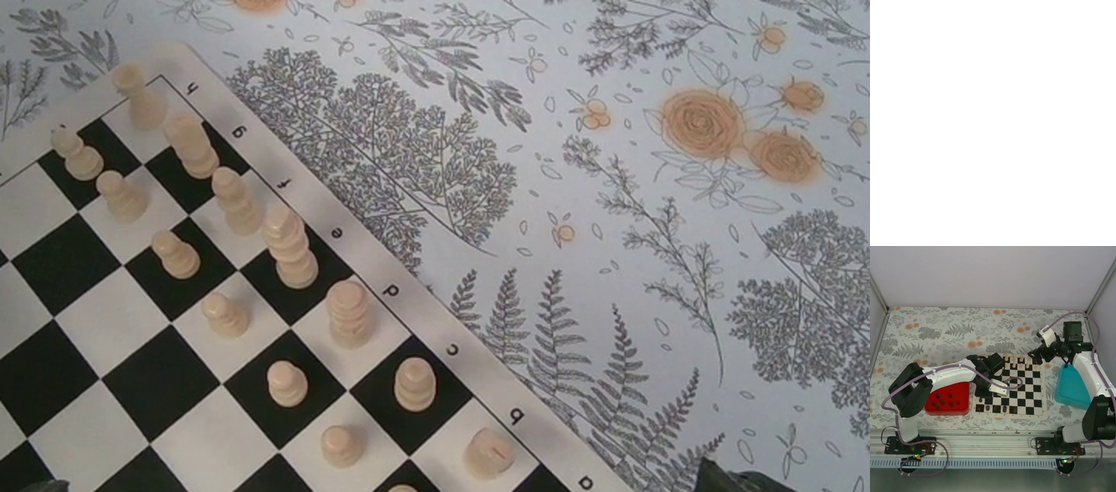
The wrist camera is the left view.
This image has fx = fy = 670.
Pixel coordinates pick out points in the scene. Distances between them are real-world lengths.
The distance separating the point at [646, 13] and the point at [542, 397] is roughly 216 mm.
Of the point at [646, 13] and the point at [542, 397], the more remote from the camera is the point at [646, 13].
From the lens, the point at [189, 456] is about 258 mm away.
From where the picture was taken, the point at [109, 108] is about 323 mm away.
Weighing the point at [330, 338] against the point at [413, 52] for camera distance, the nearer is the point at [330, 338].
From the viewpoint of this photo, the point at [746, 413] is 280 mm away.
